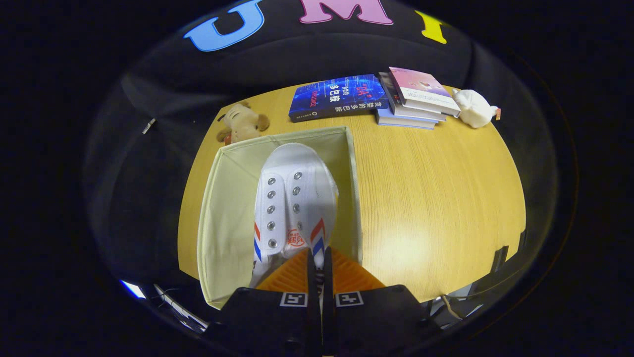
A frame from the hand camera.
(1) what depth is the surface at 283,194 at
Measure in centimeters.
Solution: 14.9 cm.
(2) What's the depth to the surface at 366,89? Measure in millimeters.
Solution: 355 mm.
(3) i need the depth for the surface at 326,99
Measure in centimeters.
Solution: 38.2 cm.
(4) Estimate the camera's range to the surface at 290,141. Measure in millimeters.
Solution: 201 mm.
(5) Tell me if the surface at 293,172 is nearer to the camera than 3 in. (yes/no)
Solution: No.
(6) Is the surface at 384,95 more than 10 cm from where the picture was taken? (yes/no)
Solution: Yes.
